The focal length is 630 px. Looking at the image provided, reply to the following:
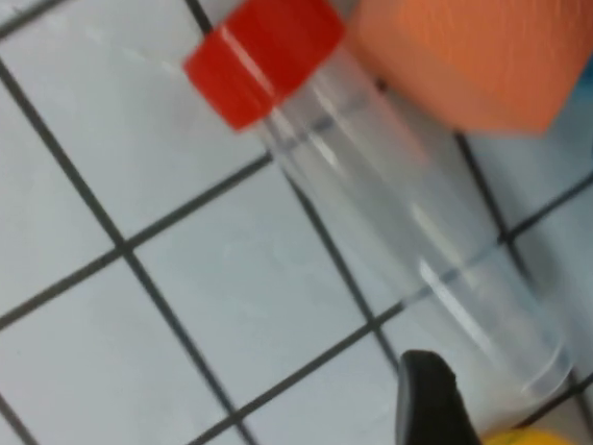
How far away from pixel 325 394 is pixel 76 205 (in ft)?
0.239

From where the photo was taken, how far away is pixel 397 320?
0.511 ft

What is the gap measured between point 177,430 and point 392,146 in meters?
0.082

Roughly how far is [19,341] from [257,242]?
5.4cm

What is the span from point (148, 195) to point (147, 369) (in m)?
0.039

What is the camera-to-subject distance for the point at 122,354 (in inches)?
5.47

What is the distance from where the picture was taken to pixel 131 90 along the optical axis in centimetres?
13.1

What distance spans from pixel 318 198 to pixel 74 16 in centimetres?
6.3

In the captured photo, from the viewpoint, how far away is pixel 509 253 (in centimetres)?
16.1

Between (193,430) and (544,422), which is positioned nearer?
(193,430)

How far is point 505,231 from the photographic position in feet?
0.523

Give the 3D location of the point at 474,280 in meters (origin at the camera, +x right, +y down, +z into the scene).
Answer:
(0.045, 0.015, 0.159)

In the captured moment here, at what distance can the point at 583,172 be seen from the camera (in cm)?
16.2

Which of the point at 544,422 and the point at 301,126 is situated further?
the point at 544,422

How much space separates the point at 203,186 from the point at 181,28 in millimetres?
33

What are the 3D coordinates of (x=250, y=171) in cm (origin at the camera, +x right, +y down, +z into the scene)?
(-1.0, -1.1, 14.0)

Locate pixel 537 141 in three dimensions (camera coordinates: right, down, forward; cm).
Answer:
(5.9, -2.0, 15.7)

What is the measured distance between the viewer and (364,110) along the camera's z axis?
0.144m

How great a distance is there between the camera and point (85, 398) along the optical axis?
0.138 meters

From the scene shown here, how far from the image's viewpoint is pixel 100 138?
13.1 centimetres

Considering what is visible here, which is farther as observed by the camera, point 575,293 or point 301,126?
point 575,293
